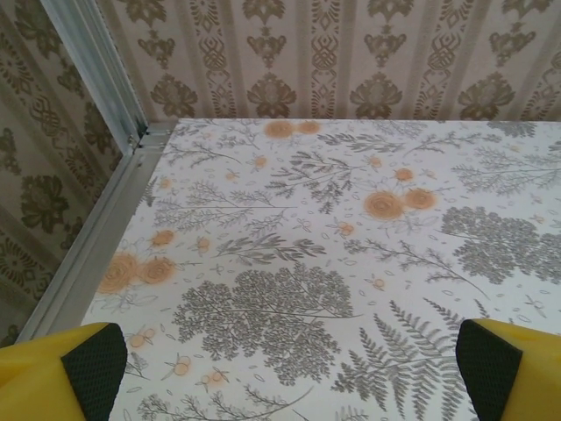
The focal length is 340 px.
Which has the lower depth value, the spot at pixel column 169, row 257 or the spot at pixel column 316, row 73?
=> the spot at pixel column 169, row 257
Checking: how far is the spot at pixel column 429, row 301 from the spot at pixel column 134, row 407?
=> 254 mm
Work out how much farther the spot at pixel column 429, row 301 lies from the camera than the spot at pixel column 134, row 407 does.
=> 39 mm
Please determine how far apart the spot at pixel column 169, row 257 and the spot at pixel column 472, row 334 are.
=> 304 mm
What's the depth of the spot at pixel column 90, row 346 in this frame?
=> 79 mm
